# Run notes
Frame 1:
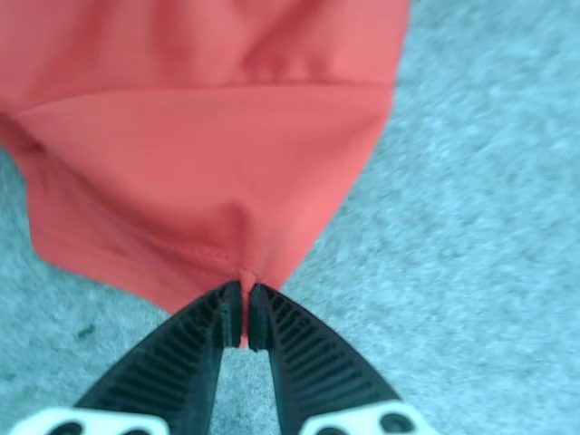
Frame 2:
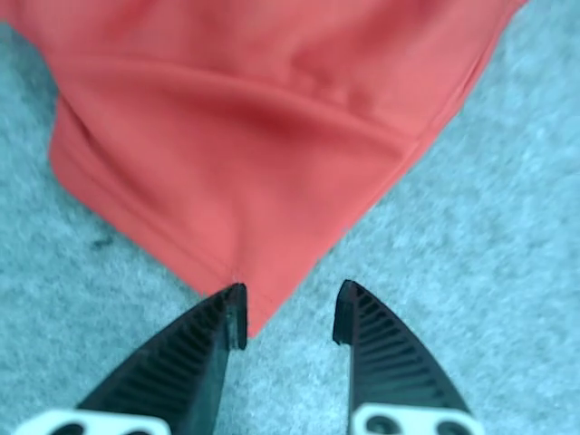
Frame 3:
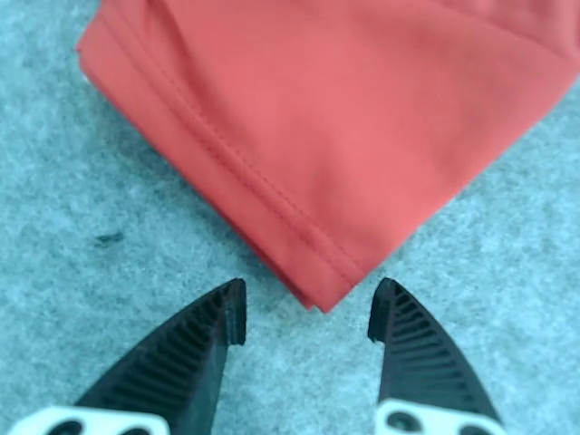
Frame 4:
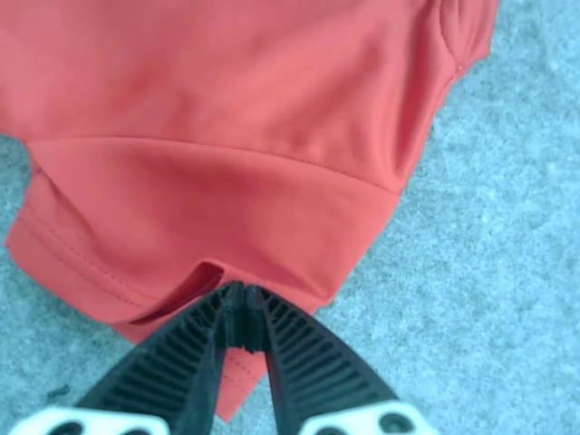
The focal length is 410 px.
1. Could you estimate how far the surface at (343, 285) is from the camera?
About 16.5 cm.
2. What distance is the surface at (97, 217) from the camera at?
Approximately 14.3 cm.
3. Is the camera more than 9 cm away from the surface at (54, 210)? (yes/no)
Yes
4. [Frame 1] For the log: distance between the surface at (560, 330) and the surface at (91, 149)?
21.9 cm
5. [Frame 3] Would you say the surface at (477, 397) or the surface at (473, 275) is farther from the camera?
The surface at (473, 275) is further.
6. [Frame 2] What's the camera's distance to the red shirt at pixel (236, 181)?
I'd estimate 15.5 cm.
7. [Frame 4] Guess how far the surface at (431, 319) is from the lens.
Roughly 16.4 cm.
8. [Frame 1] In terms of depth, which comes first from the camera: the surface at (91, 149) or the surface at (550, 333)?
The surface at (91, 149), it seems.
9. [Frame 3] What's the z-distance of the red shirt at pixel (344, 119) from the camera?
Roughly 12.1 cm from the viewpoint.
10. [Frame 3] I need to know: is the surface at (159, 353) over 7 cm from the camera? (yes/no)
Yes
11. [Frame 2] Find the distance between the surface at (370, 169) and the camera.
It's about 16.0 cm away.
